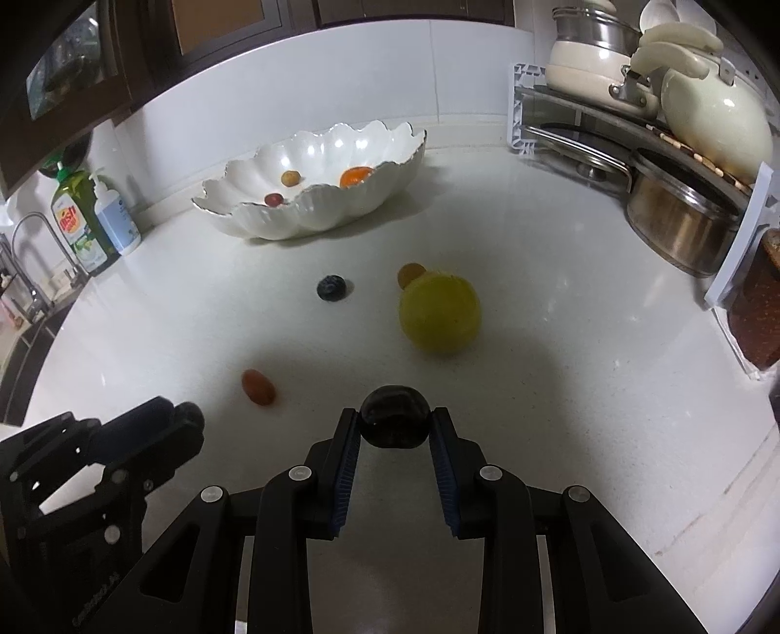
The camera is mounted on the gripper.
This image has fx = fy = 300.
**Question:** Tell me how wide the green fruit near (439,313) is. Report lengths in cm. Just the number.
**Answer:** 4.6

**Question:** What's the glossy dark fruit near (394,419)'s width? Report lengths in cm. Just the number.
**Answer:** 2.7

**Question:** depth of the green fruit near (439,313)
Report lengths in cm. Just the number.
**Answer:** 15.5

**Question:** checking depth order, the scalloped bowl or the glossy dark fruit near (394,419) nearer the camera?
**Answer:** glossy dark fruit

